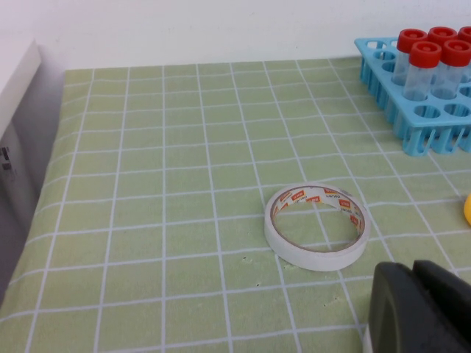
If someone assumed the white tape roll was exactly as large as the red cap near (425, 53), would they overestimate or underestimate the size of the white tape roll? Underestimate.
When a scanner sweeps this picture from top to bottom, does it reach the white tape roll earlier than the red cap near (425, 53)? No.
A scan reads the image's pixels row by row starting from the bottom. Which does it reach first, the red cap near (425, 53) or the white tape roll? The white tape roll.
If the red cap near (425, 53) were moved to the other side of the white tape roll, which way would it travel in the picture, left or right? Left.
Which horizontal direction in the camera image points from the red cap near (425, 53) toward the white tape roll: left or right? Left.
